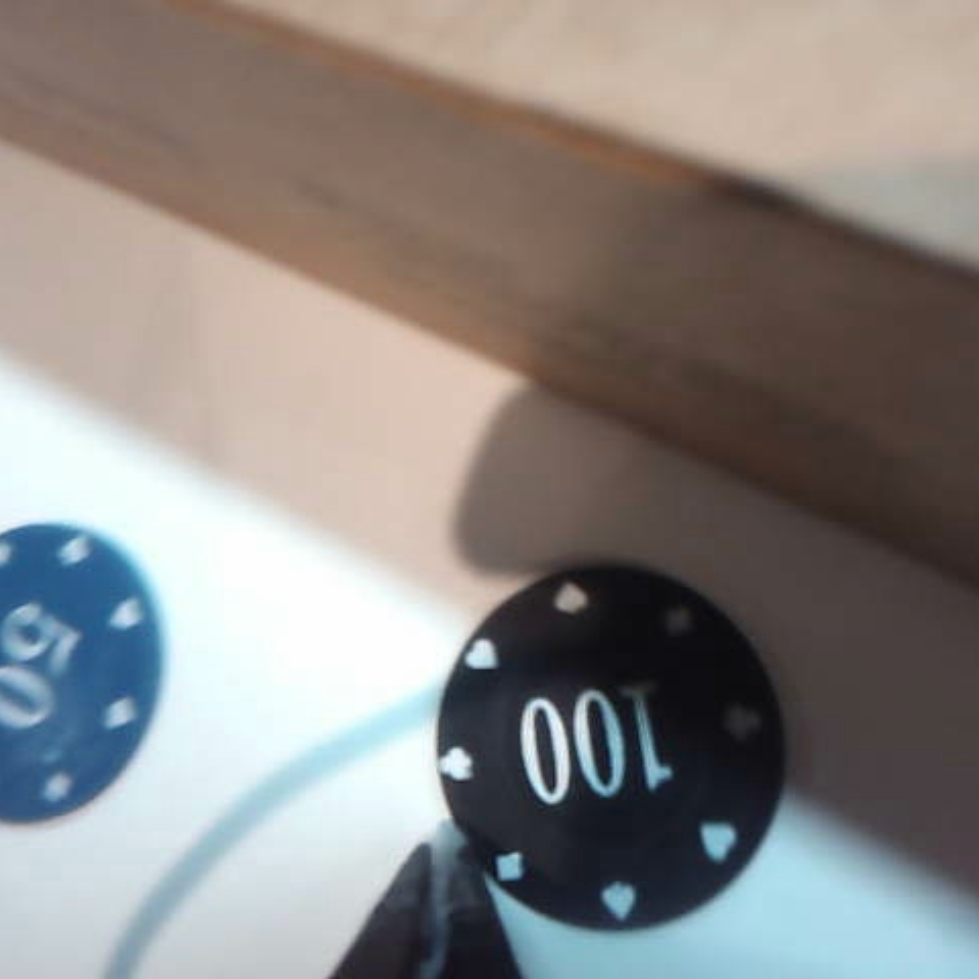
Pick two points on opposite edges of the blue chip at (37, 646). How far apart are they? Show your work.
Actual size ≈ 3.9 cm
Edge pixels: (37, 525), (37, 818)
Size in pixels = 818 − 525 = 293 px
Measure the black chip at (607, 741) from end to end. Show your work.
Actual size ≈ 3.8 cm
Edge pixels: (518, 592), (703, 900)
Size in pixels = √((703 − 518)² + (900 − 592)²) = 359 px
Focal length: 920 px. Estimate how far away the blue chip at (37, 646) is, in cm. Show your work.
Distance from the camera = focal length × actual size / size in pixels = 920 × 3.9 / 293 = 12.2 cm
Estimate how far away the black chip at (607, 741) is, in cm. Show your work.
Distance from the camera = focal length × actual size / size in pixels = 920 × 3.8 / 359 = 9.7 cm
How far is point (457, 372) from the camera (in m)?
0.115
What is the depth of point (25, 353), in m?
0.135
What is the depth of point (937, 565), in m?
0.095
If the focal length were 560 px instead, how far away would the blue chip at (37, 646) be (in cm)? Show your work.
Distance from the camera = focal length × actual size / size in pixels = 560 × 3.9 / 293 = 7.5 cm
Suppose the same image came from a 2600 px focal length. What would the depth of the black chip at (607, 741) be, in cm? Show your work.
Distance from the camera = focal length × actual size / size in pixels = 2600 × 3.8 / 359 = 27.5 cm
